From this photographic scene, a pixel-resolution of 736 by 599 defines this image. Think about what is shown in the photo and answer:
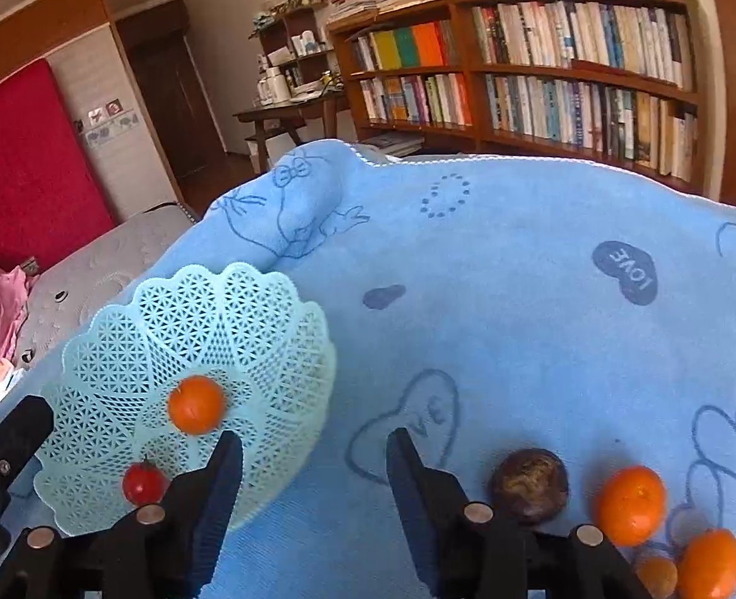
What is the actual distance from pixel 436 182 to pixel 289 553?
0.40m

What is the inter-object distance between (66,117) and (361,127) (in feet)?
7.85

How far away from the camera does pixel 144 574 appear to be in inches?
1.87

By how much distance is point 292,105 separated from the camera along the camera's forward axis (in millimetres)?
1876

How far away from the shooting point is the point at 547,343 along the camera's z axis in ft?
0.79

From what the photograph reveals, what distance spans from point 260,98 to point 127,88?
1536 mm

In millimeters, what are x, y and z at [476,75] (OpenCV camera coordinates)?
(409, -802, 1189)

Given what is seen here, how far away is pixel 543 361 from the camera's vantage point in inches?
9.07

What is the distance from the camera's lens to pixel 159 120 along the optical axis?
4.43 meters

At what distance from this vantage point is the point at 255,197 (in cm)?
37.2

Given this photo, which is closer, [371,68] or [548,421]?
[548,421]

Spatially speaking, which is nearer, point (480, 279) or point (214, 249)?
point (480, 279)

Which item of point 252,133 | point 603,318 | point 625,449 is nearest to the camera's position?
point 625,449

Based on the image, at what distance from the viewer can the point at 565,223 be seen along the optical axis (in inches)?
13.26

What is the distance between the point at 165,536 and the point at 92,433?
0.22m

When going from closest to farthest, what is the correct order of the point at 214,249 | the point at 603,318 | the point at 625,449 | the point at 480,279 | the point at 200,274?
the point at 625,449, the point at 603,318, the point at 200,274, the point at 480,279, the point at 214,249

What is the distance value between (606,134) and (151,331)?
1240 millimetres

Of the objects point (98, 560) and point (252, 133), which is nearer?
point (98, 560)

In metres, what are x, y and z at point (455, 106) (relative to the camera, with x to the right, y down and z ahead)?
(0.368, -0.768, 1.394)

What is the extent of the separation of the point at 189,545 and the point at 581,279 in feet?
1.01

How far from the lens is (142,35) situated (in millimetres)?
3461

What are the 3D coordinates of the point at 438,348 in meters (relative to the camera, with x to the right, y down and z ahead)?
(0.047, 0.032, 0.257)

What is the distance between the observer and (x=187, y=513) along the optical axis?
0.226ft
